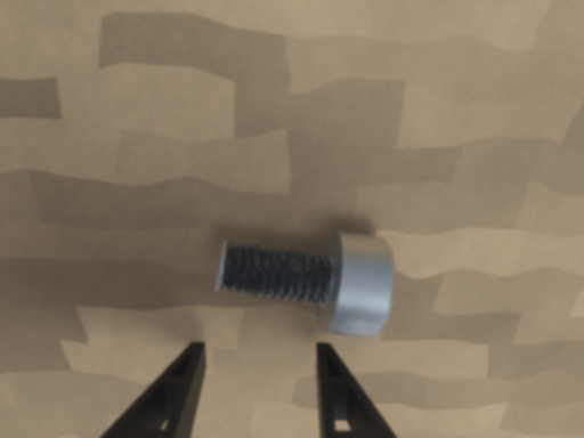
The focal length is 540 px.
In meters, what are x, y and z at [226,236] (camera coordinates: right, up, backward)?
(-0.020, -0.006, -0.169)

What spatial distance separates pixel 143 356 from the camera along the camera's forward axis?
7.37 inches

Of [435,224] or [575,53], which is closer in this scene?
[575,53]

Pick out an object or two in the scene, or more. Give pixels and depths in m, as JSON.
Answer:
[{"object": "bolt", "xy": [326, 281], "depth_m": 0.156}]

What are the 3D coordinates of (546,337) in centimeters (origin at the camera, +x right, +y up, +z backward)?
(9.2, -4.3, -19.7)

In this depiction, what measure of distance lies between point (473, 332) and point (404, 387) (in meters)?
0.033

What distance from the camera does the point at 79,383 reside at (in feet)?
0.625

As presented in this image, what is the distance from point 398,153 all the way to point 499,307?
0.231 feet

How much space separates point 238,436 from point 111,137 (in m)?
0.123

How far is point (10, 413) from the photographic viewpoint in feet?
0.636

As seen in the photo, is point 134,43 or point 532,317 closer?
point 134,43

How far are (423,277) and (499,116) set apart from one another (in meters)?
0.057

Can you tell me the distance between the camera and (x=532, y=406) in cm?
21.2

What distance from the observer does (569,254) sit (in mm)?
182

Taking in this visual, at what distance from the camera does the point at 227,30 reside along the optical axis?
0.143m

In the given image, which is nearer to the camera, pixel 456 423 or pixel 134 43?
pixel 134 43

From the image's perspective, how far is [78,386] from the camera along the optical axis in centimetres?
19.1

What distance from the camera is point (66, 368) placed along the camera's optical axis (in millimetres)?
187
